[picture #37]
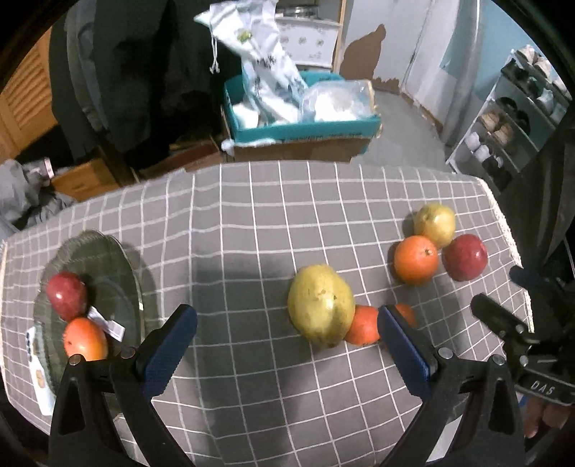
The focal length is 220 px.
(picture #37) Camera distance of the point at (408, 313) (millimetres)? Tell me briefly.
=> I'd estimate 205 millimetres.
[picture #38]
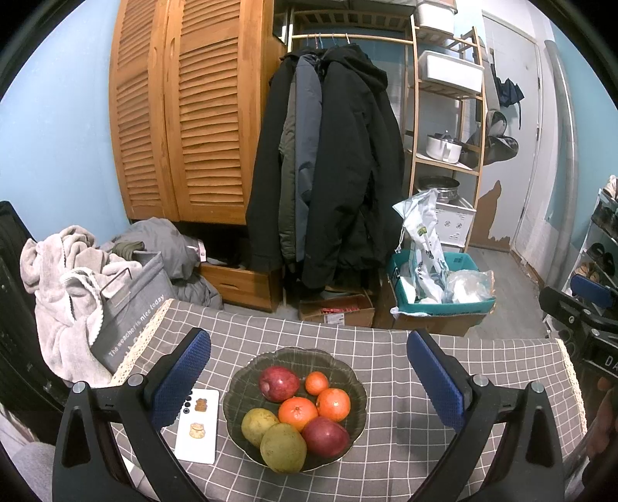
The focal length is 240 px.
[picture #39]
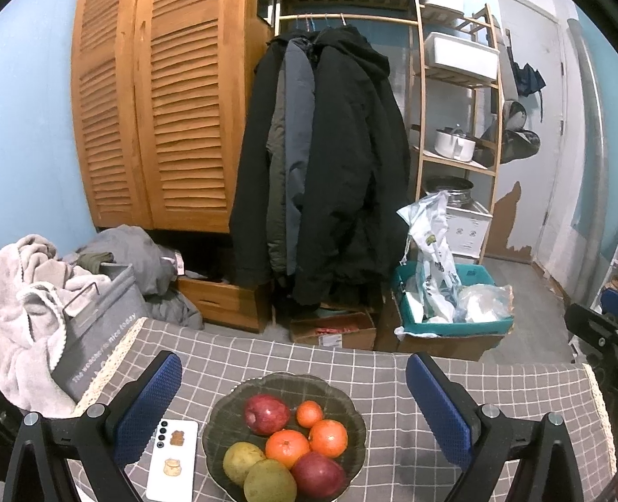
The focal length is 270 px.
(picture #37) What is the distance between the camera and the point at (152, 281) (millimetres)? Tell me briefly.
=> Its depth is about 222 millimetres.
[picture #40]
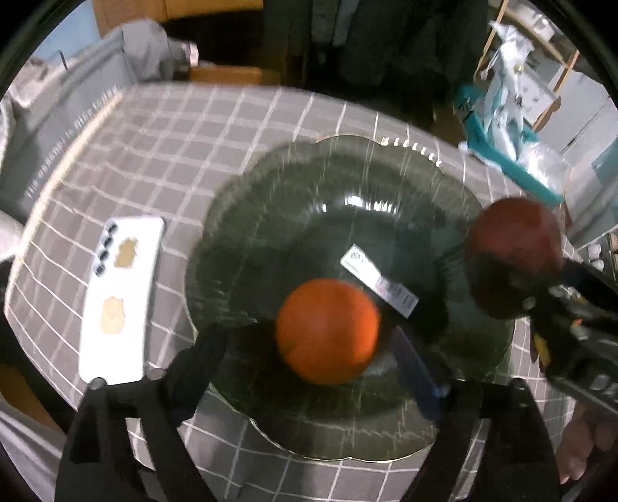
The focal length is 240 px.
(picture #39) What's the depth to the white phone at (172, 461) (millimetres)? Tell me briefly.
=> About 280 millimetres from the camera.
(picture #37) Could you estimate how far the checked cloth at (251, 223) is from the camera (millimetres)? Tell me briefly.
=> 261 millimetres, roughly.
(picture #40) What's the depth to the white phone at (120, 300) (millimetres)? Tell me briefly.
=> It's about 149 millimetres away.
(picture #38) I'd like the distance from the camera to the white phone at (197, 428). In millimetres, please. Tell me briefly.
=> Approximately 303 millimetres.
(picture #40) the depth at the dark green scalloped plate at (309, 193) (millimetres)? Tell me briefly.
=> Maybe 193 millimetres.
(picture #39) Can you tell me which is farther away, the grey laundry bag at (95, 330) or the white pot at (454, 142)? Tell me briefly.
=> That would be the white pot.
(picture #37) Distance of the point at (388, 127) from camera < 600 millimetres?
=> No.
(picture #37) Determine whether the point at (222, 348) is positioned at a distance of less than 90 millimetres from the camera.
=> No.
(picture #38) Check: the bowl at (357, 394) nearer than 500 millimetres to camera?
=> Yes.
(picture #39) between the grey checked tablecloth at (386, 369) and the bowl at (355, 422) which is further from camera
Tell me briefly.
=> The grey checked tablecloth, I'd say.
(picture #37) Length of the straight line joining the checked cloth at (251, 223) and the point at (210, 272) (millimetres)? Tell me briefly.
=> 77 millimetres or so.
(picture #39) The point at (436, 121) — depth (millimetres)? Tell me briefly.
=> It's 944 millimetres away.
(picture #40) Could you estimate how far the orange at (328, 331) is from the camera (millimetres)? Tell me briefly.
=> Somewhere near 114 millimetres.
